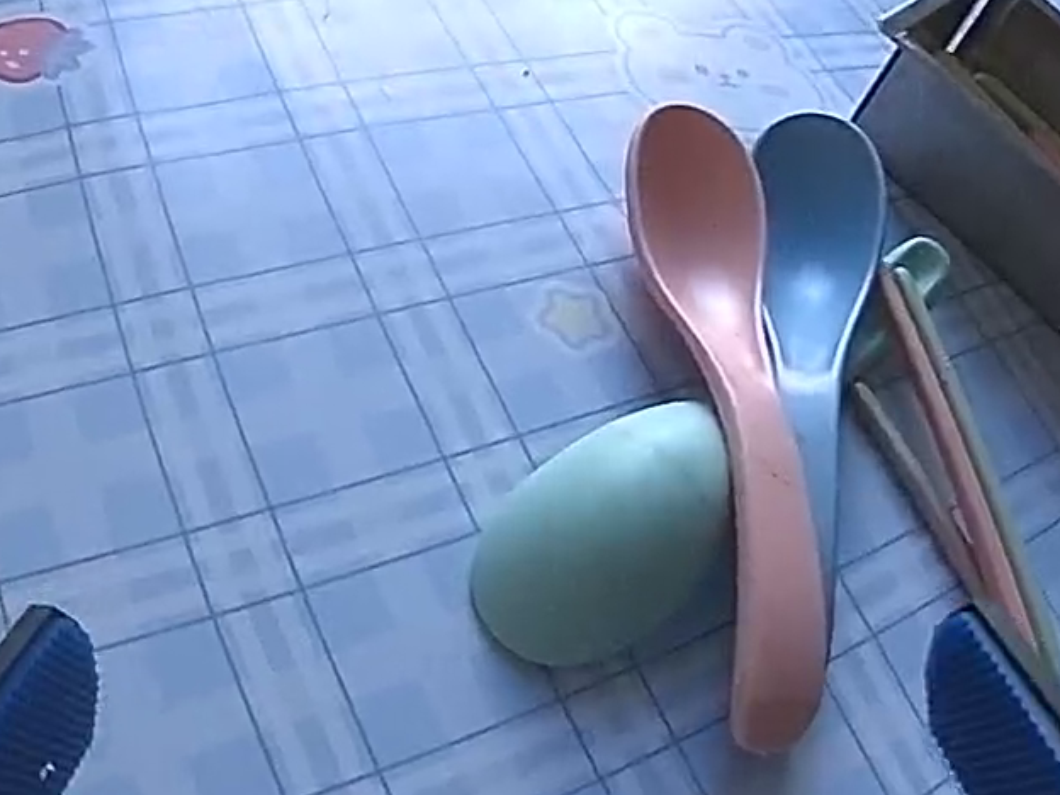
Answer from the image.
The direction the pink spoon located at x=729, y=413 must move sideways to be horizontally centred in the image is left.
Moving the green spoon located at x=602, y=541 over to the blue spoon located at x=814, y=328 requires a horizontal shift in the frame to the right.
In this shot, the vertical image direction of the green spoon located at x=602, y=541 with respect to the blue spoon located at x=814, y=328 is down.
